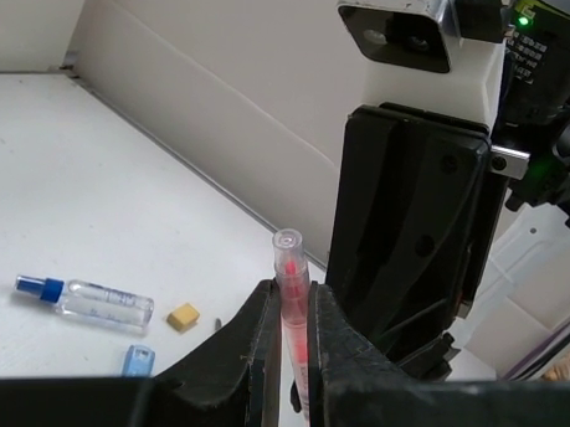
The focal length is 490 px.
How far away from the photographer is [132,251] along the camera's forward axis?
2.040ft

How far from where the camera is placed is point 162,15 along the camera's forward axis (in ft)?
2.940

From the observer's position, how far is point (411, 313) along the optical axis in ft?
0.671

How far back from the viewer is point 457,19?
0.559 ft

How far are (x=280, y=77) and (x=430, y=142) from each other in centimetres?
70.8

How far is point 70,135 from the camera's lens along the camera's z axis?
760mm

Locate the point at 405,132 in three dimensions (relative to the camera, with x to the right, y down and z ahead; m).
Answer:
(0.049, -0.033, 0.195)

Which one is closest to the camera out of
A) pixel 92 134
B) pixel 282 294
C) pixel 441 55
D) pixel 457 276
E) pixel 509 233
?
pixel 282 294

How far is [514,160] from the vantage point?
7.31 inches

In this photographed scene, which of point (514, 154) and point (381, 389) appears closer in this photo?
point (381, 389)

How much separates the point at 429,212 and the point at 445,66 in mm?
56

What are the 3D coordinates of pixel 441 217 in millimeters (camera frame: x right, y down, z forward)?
(60, 2, 183)

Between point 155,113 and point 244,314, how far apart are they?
899 mm

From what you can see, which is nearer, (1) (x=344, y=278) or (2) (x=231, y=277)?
(1) (x=344, y=278)

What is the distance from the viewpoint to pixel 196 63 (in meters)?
0.900

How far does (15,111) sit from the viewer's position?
2.416 feet

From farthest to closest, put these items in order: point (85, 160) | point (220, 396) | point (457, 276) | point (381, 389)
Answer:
point (85, 160) → point (457, 276) → point (220, 396) → point (381, 389)

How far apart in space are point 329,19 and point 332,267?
68.8 centimetres

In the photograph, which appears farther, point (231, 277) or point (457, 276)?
point (231, 277)

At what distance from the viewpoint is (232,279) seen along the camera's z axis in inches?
26.99

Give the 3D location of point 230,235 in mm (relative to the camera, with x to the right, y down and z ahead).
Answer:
(-86, 35, 778)

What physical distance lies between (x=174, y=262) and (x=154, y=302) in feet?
0.281

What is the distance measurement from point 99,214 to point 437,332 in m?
0.530
